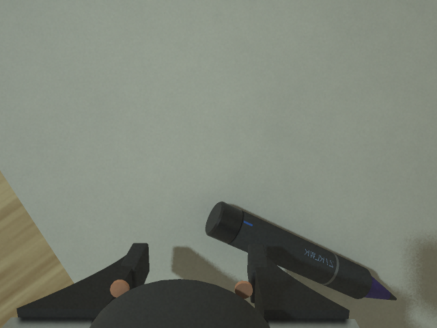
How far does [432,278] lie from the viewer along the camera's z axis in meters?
0.21

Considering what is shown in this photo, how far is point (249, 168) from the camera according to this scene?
17.8 cm

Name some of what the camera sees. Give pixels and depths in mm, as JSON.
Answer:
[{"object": "marker", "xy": [293, 252], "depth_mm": 169}]

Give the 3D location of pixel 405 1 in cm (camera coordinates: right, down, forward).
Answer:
(10.6, -9.2, 18.5)

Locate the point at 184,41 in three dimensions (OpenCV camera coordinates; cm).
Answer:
(-1.7, -5.9, 16.3)

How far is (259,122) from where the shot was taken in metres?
0.18

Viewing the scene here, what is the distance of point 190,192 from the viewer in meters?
0.17

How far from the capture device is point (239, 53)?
169 millimetres

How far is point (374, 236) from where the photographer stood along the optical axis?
7.89 inches

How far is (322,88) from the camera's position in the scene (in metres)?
0.18

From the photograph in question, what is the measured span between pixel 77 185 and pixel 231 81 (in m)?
0.09

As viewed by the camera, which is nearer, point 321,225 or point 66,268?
point 66,268

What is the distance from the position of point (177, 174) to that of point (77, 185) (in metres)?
0.05

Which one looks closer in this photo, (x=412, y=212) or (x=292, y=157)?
(x=292, y=157)

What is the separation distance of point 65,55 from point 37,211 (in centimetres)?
7.3

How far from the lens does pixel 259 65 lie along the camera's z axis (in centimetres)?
17.2

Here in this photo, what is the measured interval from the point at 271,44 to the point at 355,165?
0.275 feet
